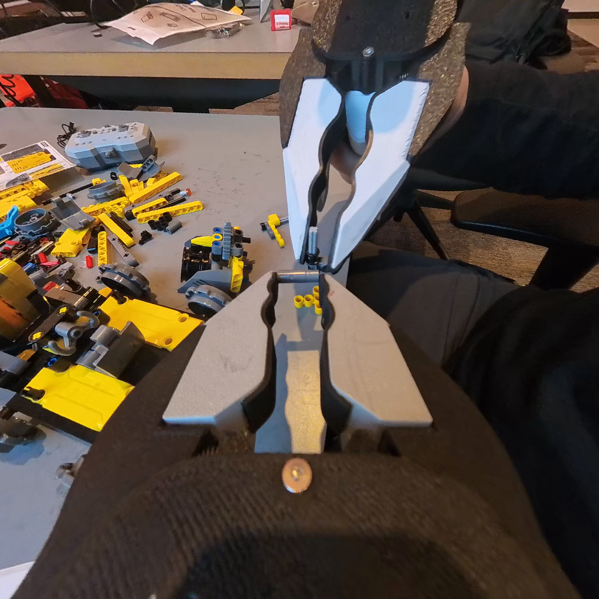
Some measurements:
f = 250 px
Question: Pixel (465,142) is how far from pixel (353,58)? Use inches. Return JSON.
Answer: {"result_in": 5.3}

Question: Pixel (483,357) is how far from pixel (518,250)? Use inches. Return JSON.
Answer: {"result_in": 49.4}

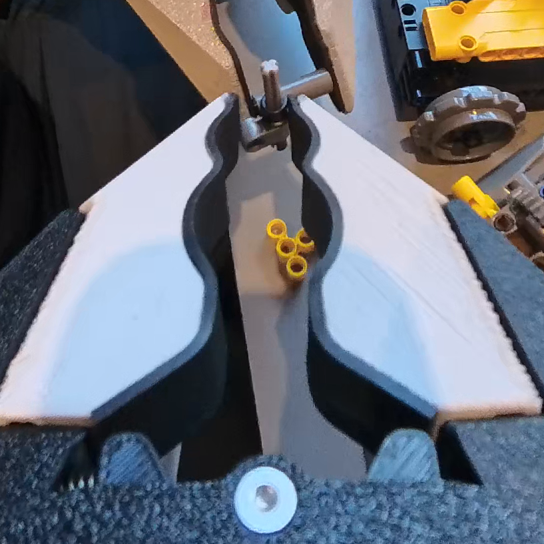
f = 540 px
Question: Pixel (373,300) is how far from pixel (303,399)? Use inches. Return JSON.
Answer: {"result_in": 4.8}

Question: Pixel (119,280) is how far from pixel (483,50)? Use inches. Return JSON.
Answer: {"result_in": 6.4}

